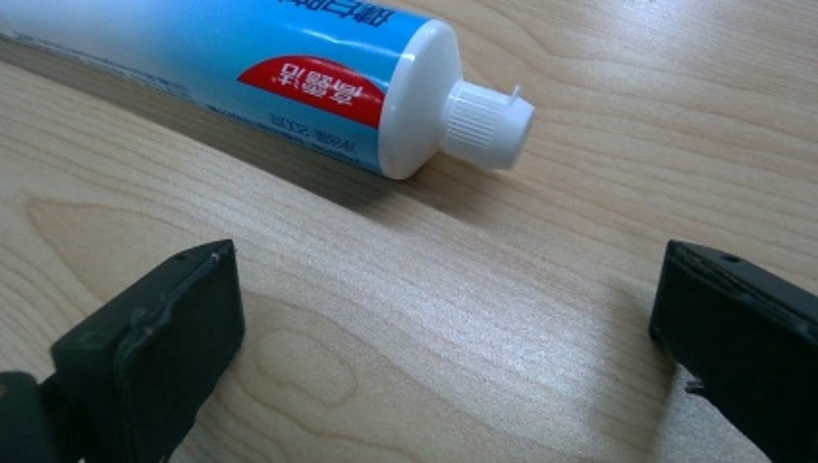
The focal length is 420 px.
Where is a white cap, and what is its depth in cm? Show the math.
Pixel: (489, 116)
Edges: (446, 111), (526, 134)
Span in the image = √((526 − 446)² + (134 − 111)²) = 83 px
Physical span ≈ 1.8 cm
Distance = focal length × physical span / span in the image = 420 × 1.8 / 83 = 9.1 cm
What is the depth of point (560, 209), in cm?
11.2
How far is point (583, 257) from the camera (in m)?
0.106
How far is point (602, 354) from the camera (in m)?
0.095
